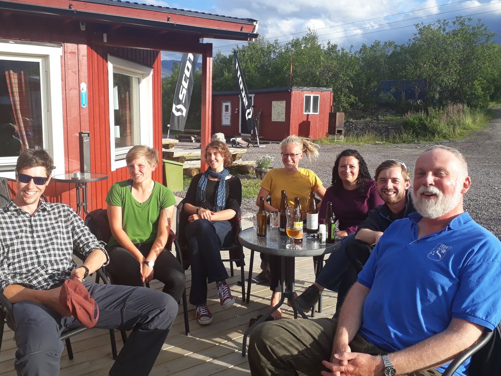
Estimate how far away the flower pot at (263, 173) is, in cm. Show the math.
Edges: (254, 169), (271, 169)
True size ≈ 38.2 cm
Size in pixels = 271 - 254 = 17 px
Focal length ≈ 400 px
Depth = focal length * true size / size in pixels = 400 * 38.2 / 17 = 898.8 cm
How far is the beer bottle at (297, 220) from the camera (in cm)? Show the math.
Edges: (297, 197), (298, 243)
True size ≈ 29.6 cm
Size in pixels = sqrt((298 - 297)^2 + (243 - 197)^2) = 46 px
Depth = focal length * true size / size in pixels = 400 * 29.6 / 46 = 257.4 cm
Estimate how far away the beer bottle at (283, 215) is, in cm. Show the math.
Edges: (284, 190), (281, 235)
True size ≈ 31.0 cm
Size in pixels = sqrt((284 - 281)^2 + (235 - 190)^2) = 45 px
Depth = focal length * true size / size in pixels = 400 * 31.0 / 45 = 275.6 cm
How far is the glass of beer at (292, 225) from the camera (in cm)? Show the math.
Edges: (292, 205), (292, 249)
True size ≈ 26.8 cm
Size in pixels = 249 - 205 = 44 px
Depth = focal length * true size / size in pixels = 400 * 26.8 / 44 = 243.6 cm
